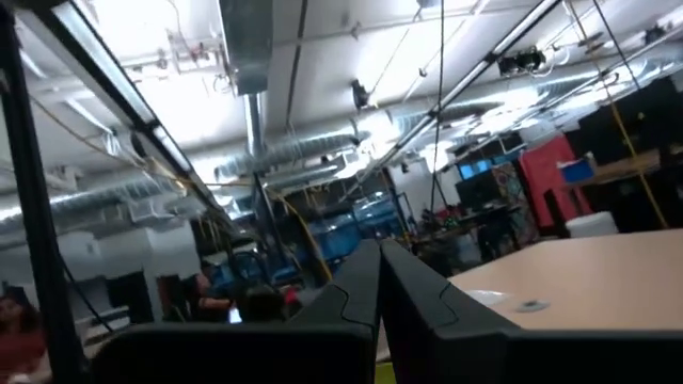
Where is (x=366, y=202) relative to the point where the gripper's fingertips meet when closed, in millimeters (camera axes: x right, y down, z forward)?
(340, 114, 5145)

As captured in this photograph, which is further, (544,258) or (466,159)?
(466,159)

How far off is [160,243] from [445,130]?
4191 millimetres

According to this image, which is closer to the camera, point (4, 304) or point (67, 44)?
point (67, 44)

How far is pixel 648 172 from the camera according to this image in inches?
84.91

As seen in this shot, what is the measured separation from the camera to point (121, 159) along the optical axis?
3415 mm

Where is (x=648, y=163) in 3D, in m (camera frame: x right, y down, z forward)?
(1.920, -0.187, 2.158)

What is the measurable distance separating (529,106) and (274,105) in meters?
3.62

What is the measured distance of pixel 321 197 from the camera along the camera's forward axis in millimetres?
5255

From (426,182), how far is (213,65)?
3612 millimetres

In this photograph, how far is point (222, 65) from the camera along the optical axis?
258.5cm

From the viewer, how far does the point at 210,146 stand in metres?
4.05

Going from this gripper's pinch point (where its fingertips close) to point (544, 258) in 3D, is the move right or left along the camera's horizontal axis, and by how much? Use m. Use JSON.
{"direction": "right", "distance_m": 0.690}

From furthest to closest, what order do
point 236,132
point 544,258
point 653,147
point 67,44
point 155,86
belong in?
point 236,132, point 155,86, point 653,147, point 67,44, point 544,258

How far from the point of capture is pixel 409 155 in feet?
17.64

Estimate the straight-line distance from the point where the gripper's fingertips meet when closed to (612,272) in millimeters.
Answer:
988

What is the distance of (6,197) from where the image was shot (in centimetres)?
333.1

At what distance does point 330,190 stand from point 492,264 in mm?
3967

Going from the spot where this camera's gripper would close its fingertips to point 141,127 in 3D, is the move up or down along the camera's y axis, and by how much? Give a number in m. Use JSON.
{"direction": "up", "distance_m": 0.447}

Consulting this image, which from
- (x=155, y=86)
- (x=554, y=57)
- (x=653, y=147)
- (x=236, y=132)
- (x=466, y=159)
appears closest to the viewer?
(x=653, y=147)

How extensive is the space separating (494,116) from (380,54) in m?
2.45

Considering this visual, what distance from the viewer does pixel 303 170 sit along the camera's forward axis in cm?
504.0

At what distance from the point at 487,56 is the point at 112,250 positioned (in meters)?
5.07

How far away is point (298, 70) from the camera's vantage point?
3327mm

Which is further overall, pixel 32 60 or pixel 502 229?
pixel 502 229

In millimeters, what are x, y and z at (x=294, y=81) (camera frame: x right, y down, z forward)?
(-495, -1120, 3468)

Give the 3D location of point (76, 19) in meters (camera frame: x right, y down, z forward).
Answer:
(-1.187, -0.771, 1.522)
